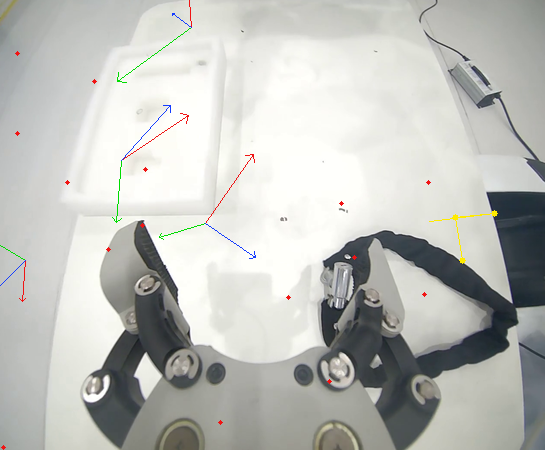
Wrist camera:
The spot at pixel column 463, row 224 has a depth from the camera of 27.5 cm.
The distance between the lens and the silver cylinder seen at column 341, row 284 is 22.0 cm.
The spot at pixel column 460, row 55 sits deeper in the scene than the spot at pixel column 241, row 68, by 85.1 cm.
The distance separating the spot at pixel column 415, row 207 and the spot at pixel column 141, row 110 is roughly 42.0 cm.
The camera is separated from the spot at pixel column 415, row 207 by 28.3 cm.
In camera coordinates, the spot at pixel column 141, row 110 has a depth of 29.8 cm.
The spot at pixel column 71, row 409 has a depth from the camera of 20.7 cm.
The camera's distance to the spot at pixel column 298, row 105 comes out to 33.5 cm.
